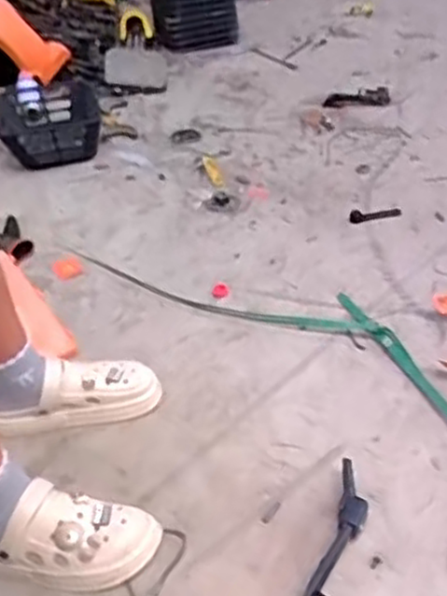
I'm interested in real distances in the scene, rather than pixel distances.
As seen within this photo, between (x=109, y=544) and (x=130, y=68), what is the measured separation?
5.898 feet

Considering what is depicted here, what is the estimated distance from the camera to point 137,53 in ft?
8.11

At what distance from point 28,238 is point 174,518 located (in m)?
0.86

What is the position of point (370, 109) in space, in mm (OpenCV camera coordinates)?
(419, -521, 2046)

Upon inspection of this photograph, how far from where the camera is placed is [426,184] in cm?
170.0

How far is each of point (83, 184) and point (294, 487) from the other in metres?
1.09

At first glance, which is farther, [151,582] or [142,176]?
[142,176]

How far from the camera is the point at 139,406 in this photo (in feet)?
3.72

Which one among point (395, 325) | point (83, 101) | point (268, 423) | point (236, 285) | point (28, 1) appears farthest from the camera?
point (28, 1)

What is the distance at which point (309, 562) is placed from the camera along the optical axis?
0.87 meters

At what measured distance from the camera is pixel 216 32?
8.534 feet

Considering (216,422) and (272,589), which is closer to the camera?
(272,589)

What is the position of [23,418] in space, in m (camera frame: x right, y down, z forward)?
(-0.302, 0.190, 1.123)

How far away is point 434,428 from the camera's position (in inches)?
40.83

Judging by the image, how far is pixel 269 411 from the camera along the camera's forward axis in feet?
3.64

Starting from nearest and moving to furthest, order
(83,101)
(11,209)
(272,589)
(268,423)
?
(272,589), (268,423), (11,209), (83,101)

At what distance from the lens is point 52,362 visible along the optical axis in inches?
44.35

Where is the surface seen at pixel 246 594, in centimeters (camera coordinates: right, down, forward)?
(2.6, 37.5, 84.6)

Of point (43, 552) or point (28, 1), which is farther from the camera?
point (28, 1)

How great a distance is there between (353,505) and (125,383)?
1.382 ft

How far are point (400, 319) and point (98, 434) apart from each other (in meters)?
0.56

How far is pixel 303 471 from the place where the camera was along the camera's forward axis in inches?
39.76

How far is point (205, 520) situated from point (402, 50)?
2.06 meters
